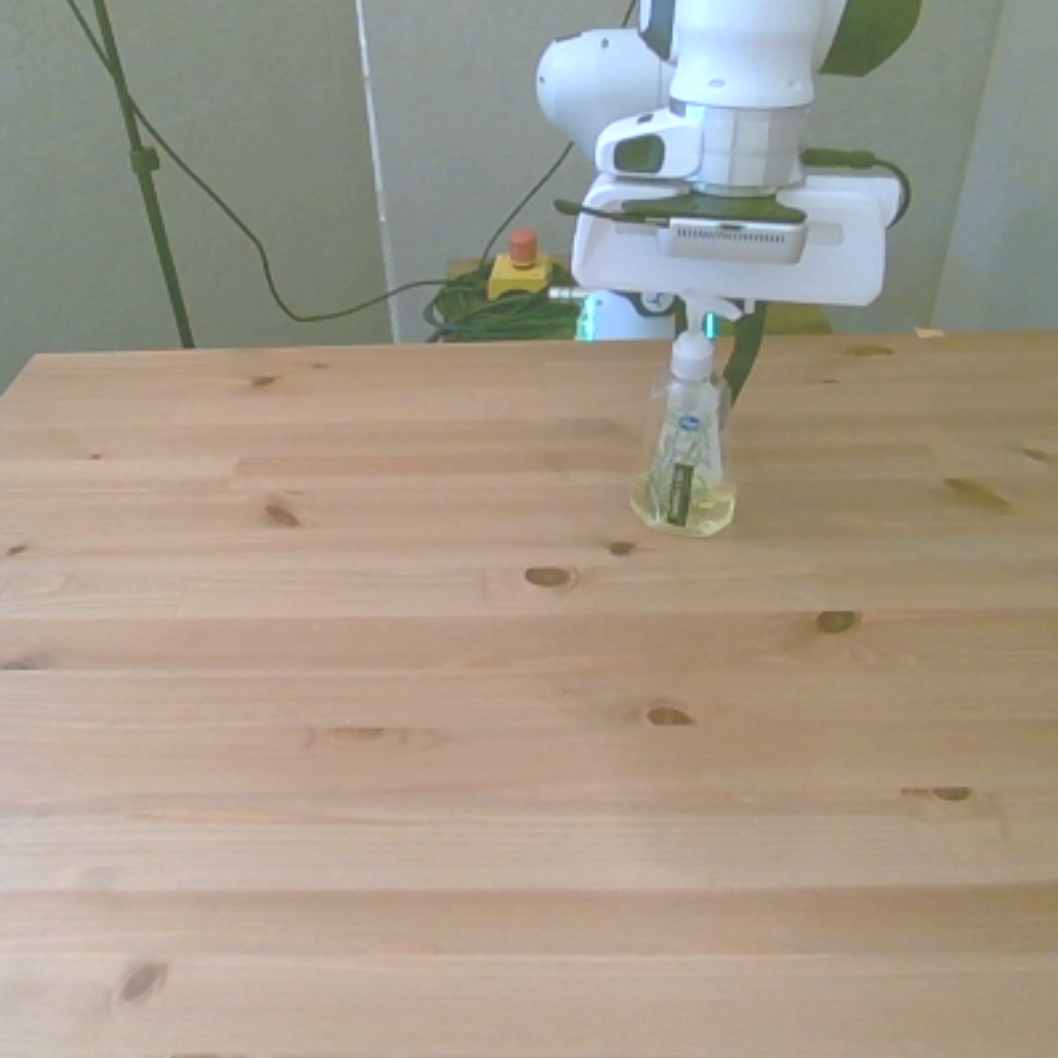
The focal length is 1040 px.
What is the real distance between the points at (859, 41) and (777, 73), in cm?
10.9
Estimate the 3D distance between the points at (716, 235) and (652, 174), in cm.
6.1
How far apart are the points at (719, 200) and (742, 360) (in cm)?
11.6
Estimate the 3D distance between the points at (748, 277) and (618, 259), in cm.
8.4
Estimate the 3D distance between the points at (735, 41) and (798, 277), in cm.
15.5
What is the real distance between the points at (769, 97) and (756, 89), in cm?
0.9
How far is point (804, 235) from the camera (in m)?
0.652
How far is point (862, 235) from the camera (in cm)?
64.2
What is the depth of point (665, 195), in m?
0.644
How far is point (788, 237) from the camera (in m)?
0.654
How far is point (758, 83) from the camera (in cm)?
59.5
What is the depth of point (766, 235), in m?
0.656
